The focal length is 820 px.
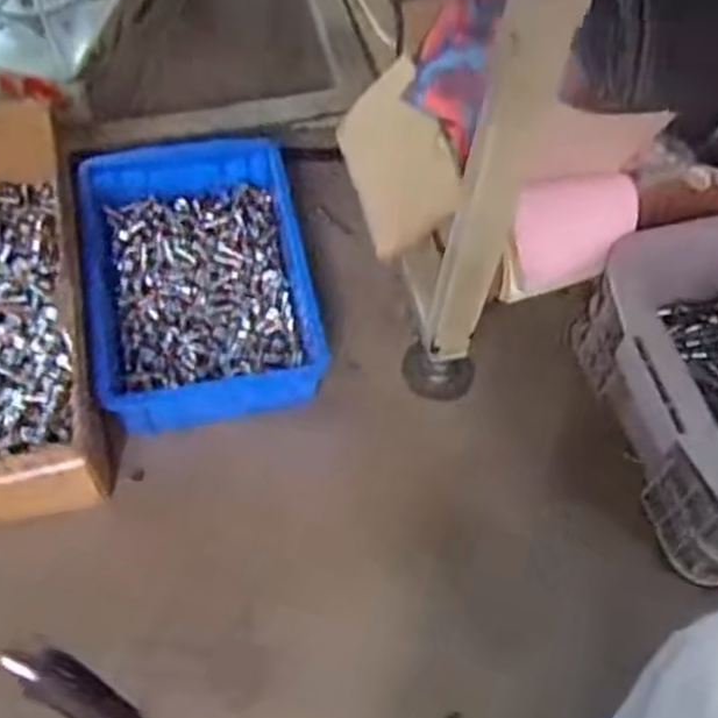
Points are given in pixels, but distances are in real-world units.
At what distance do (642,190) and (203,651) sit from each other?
0.558m

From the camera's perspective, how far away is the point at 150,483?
703 millimetres

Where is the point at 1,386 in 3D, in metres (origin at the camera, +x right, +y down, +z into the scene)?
(-0.283, 0.022, 0.645)

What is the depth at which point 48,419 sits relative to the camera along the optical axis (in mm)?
649

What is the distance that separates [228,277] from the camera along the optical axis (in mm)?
802

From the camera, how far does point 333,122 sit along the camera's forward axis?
88.1 cm

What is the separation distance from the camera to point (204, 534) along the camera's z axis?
2.286 feet

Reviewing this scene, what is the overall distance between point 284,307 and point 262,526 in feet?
0.717

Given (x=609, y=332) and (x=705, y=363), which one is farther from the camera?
(x=705, y=363)

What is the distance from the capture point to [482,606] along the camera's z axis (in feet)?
2.194

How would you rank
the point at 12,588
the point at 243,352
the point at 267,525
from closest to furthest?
1. the point at 12,588
2. the point at 267,525
3. the point at 243,352

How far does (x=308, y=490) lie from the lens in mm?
730

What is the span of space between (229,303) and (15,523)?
279 millimetres

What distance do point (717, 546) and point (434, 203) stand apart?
389 millimetres

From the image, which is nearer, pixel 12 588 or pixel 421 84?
pixel 12 588

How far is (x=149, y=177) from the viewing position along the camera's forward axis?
0.802 meters

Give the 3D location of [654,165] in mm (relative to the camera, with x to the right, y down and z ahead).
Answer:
(266, -174, 742)

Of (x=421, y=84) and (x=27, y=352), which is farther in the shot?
(x=421, y=84)

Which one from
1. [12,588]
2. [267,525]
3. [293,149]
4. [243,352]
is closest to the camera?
[12,588]

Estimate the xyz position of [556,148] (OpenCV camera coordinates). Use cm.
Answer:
(18.2, -19.4, 75.7)

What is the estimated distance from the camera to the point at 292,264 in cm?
81.5

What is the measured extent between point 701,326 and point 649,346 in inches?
7.29

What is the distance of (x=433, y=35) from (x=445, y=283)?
24.6 cm
